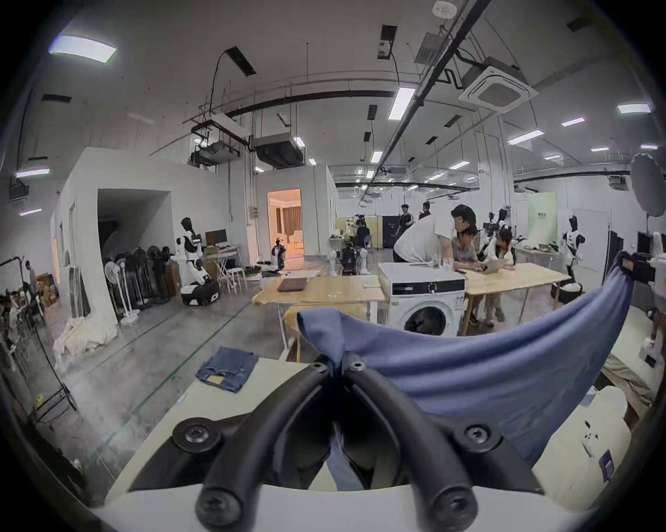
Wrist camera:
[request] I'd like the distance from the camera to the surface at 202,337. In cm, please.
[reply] Somewhere near 204.9 cm.
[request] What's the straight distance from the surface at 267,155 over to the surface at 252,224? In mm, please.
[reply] roughly 2190 mm
